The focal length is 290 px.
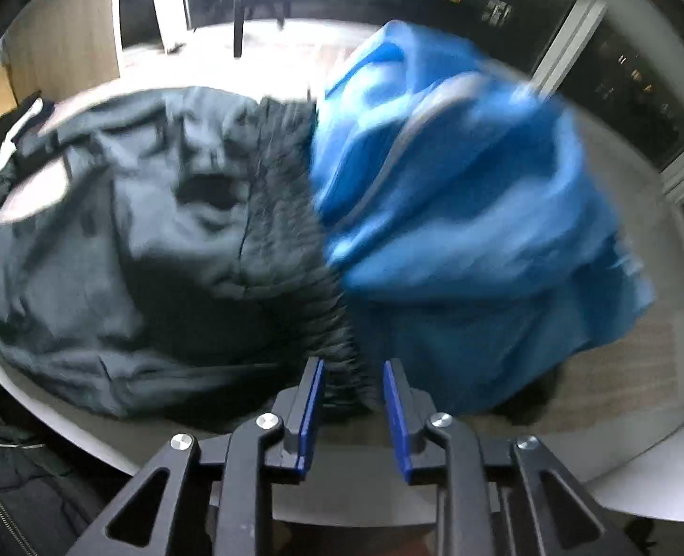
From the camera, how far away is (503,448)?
6.2 centimetres

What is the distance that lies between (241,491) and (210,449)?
23 mm

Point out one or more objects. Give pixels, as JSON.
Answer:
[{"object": "blue jacket", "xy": [471, 212]}]

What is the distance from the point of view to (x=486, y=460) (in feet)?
0.20

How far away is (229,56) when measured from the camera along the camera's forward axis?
383 millimetres

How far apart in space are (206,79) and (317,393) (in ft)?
1.60

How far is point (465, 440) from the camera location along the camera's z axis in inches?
2.49

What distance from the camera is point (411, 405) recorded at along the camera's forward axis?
8.3 cm

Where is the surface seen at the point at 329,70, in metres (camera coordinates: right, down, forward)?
(-0.021, -0.322, 0.369)

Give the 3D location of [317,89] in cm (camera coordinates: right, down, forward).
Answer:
(-3.6, -26.4, 34.5)

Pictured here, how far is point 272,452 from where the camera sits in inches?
2.61

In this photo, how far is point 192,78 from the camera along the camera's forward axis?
0.35 m

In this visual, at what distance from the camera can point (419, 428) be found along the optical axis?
72mm

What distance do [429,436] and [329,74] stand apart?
45.9cm

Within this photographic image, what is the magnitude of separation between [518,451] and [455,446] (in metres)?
0.02
